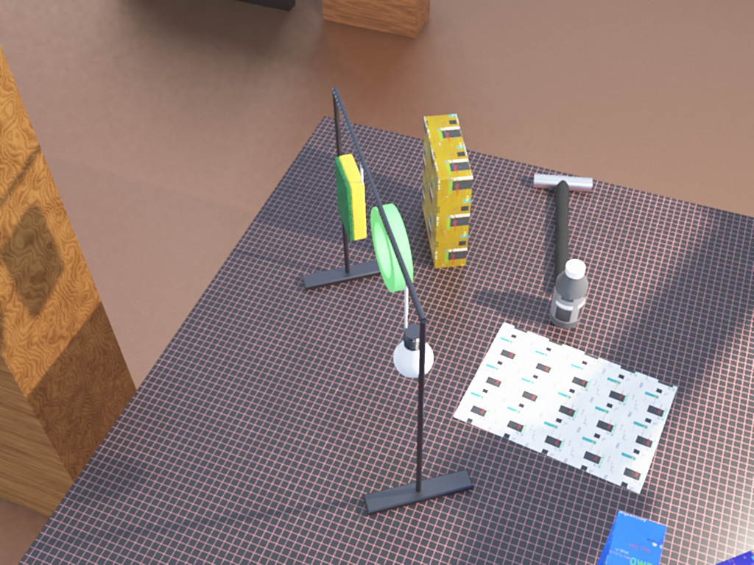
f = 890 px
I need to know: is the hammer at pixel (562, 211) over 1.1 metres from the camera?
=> yep
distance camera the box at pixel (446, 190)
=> 1.46 metres
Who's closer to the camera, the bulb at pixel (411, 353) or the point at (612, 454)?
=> the bulb at pixel (411, 353)
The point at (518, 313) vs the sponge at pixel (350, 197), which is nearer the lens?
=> the sponge at pixel (350, 197)
